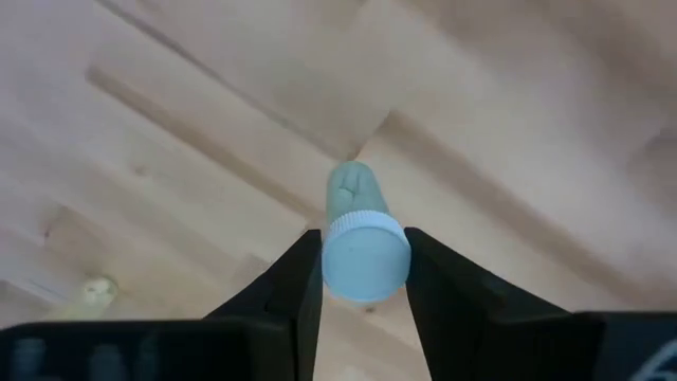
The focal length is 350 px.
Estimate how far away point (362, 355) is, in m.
0.257
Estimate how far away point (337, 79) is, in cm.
18.8
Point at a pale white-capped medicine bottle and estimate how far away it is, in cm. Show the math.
Location: (360, 242)
Edge pixels: (324, 231), (405, 236)
Span in pixels = √((405 − 324)² + (236 − 231)²) = 81 px
Physical span ≈ 2.3 cm
Distance from the camera = focal length × physical span ÷ span in pixels = 350 × 2.3 ÷ 81 = 9.9 cm
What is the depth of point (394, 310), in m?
0.240
